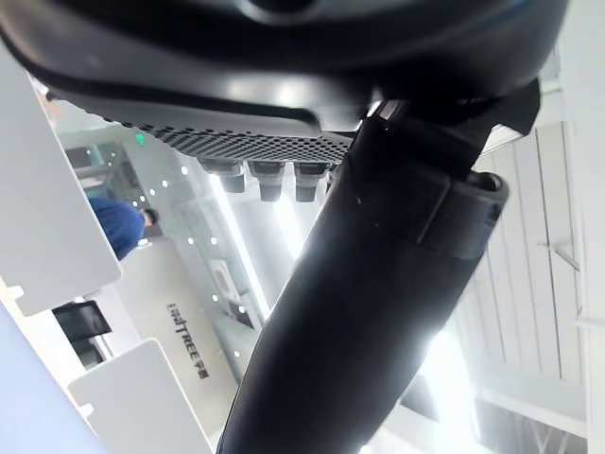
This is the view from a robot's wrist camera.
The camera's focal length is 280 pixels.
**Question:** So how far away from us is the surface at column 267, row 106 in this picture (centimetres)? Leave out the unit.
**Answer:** 5.3

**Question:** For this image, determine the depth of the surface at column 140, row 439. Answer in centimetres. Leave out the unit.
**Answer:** 99.5

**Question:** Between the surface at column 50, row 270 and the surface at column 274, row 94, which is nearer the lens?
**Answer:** surface at column 274, row 94

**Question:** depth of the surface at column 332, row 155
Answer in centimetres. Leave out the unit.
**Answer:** 10.3

